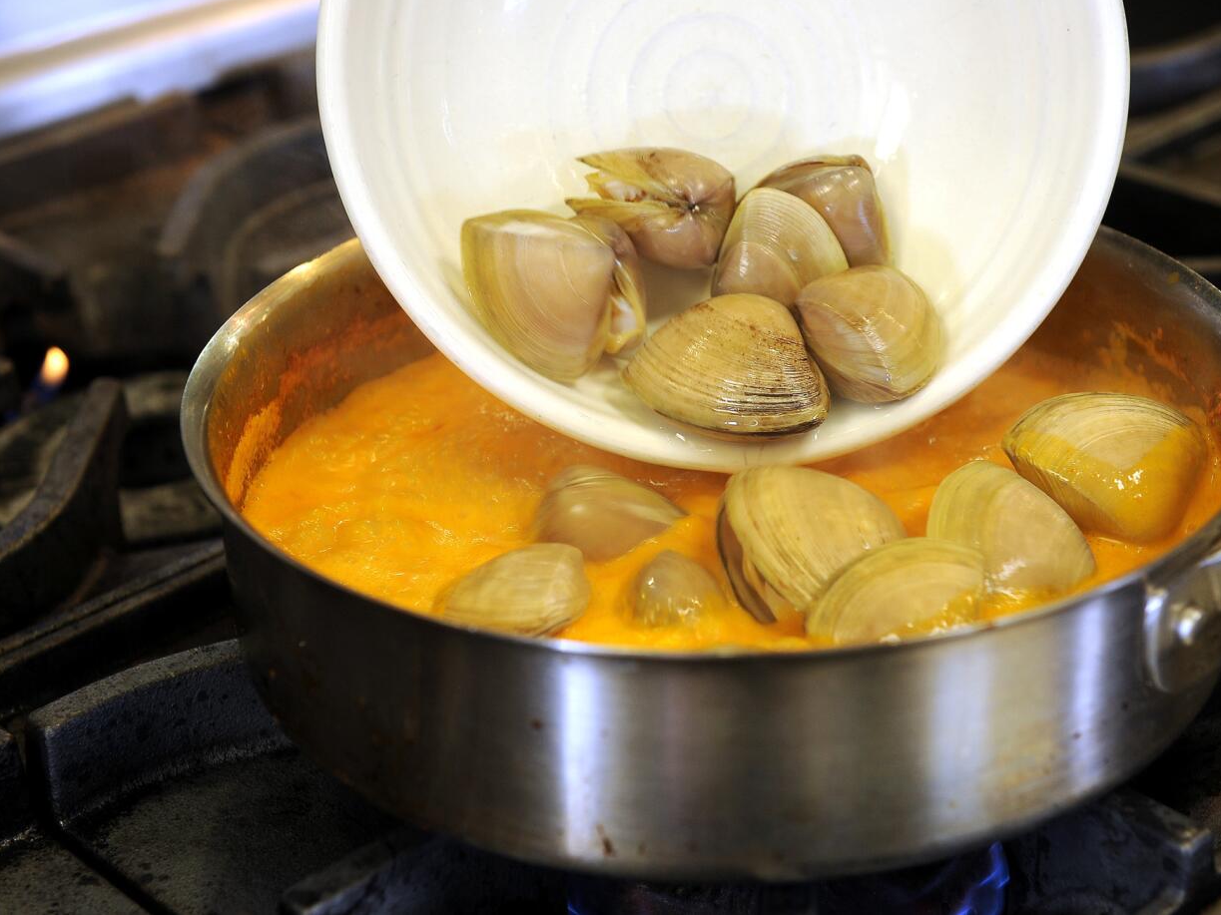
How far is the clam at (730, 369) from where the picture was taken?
21.6 in
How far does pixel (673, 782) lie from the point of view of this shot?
17.8 in
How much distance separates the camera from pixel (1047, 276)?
22.5 in
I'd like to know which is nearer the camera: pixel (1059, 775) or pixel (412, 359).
Pixel (1059, 775)
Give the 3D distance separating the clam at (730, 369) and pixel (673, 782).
5.2 in
